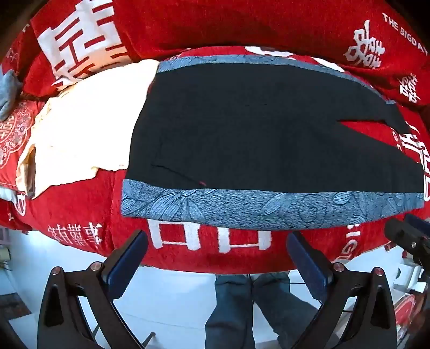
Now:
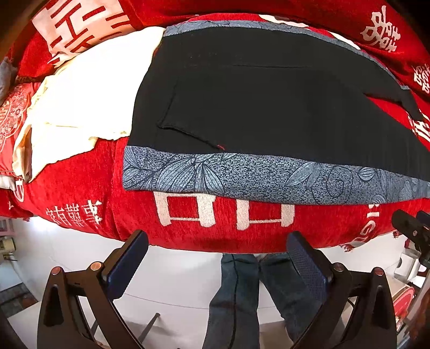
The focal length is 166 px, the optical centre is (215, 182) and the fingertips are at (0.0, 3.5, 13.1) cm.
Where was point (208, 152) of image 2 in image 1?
[192, 188]
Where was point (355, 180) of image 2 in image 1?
[329, 205]
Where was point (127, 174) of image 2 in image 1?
[125, 203]
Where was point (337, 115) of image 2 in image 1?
[308, 150]
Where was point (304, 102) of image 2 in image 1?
[277, 142]
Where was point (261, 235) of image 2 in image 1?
[241, 257]
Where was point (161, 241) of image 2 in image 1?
[155, 262]
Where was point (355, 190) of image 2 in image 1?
[330, 214]
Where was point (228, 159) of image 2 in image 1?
[208, 194]
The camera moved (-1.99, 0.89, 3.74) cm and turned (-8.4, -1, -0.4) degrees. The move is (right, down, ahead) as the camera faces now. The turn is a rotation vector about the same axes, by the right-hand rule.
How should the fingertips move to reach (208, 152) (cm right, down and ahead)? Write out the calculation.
Same point in image 1: (192, 188)
Lens distortion: small
Without the rotation = (192, 188) rotated by (8.4, 1, 0.4) degrees = (195, 163)
Shift in x = 195 − 208 = -13 px
Pixels from centre = 195 − 215 = -20 px
Depth = (focal length × move right − pixels from centre × move ahead) / shift = (166 × (-1.99) − (-20) × 3.74) / (-13) = (-330.34 − (-74.8)) / (-13) = -255.54 / (-13) = 19.7 cm
Right of the camera = (x − centre x) × depth / focal length = (208 − 215) × 19.7 / 166 = -0.8 cm
Down from the camera = (y − centre y) × depth / focal length = (152 − 182) × 19.7 / 166 = -3.6 cm
From the fingertips = (right, down, depth) − fingertips = (-0.8, -3.6, 19.7) − (0.0, 3.5, 13.1) = (-0.8, -7.1, 6.6) cm
If I closed now, would that point be between the fingertips? no
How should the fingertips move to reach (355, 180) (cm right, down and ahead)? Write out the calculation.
Same point in image 1: (329, 205)
Lens distortion: too large to triangulate
Estimated depth ≈ 17.5 cm
Right of the camera ≈ 20.0 cm
Down from the camera ≈ -0.4 cm
From the fingertips = (right, down, depth) − fingertips = (20.0, -0.4, 17.5) − (0.0, 3.5, 13.1) = (20.0, -3.9, 4.4) cm
If I closed now, would that point be between the fingertips? no
